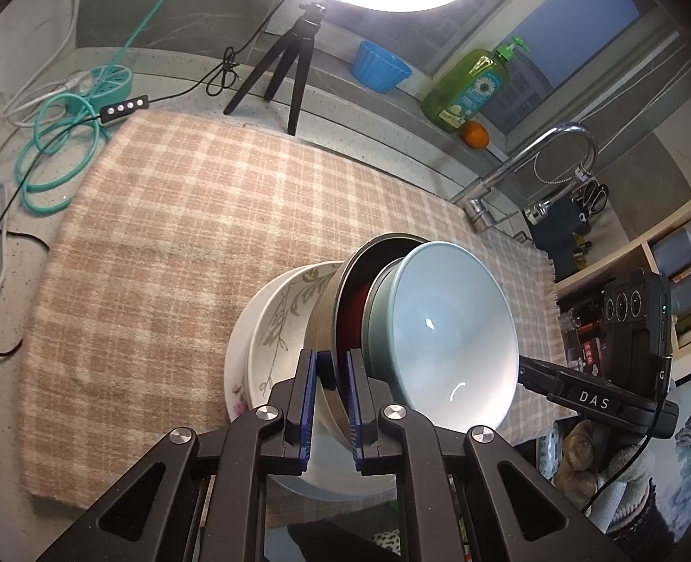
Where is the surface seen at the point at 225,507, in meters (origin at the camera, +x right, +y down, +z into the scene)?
(-0.024, 0.047, 0.041)

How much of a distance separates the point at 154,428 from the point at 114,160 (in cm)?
25.3

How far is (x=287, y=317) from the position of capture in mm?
201

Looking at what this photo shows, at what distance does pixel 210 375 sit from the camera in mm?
188

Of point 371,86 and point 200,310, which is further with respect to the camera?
point 371,86

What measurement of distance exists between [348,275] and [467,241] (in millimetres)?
391

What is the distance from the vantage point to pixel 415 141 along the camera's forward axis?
52.0cm

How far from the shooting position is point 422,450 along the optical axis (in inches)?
2.44

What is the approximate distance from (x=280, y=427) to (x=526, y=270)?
686 mm

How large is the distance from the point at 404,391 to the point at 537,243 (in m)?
0.786

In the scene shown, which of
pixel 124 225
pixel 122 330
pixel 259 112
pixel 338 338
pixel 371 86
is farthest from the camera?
pixel 371 86

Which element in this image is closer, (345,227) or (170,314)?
(170,314)

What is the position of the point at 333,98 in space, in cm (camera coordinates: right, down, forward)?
(-1.8, -31.8, 42.2)

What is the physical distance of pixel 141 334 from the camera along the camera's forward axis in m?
0.170

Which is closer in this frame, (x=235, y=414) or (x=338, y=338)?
(x=338, y=338)

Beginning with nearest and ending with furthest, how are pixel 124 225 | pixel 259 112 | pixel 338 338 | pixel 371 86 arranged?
pixel 338 338, pixel 124 225, pixel 259 112, pixel 371 86

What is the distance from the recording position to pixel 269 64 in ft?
0.950

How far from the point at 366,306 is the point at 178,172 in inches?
9.39

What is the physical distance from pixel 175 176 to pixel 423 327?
0.854 feet

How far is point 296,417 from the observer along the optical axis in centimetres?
7.6

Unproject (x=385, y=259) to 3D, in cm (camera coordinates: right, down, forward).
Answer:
(2.3, -1.2, 16.0)

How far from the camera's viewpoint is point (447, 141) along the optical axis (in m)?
0.528

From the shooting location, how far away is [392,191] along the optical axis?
40.3 centimetres
